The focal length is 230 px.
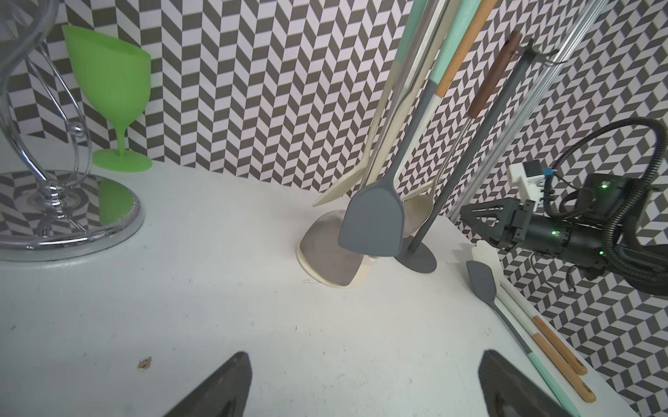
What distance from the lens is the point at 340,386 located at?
0.887 ft

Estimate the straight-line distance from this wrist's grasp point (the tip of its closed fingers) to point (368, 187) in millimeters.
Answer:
243

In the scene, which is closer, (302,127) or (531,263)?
(302,127)

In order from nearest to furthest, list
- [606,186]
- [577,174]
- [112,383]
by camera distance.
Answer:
[112,383] < [606,186] < [577,174]

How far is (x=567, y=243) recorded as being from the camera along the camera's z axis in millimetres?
340

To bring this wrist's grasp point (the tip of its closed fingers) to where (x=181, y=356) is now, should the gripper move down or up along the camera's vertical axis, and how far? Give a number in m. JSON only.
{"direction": "down", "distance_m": 0.075}

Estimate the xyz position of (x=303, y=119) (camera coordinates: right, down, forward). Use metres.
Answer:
(-0.107, -0.212, 0.515)

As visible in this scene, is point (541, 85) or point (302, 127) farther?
point (541, 85)

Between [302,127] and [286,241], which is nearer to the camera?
[286,241]

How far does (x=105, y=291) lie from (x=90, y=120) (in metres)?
0.327

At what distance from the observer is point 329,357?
291 millimetres

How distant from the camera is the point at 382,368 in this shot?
12.18 inches

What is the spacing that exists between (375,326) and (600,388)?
487 mm

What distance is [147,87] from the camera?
13.96 inches

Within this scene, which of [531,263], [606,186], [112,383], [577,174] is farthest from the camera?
[531,263]

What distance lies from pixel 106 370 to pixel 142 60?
1.208 ft

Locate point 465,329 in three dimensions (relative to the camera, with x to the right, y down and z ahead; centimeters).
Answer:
(21.1, 18.7, 43.6)

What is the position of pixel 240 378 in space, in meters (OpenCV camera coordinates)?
(-0.042, 0.054, 0.086)

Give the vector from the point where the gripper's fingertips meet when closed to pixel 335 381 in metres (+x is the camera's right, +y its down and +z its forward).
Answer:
(-0.020, 0.125, 0.178)

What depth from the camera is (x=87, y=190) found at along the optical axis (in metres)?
0.307

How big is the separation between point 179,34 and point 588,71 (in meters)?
0.952

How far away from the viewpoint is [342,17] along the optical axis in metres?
0.437

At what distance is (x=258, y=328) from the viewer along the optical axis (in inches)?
11.13

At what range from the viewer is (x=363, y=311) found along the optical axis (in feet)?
1.211

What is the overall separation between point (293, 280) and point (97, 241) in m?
0.238

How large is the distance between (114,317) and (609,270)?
0.604 m

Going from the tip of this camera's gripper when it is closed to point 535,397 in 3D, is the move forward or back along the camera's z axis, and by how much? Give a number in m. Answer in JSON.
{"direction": "back", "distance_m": 0.031}
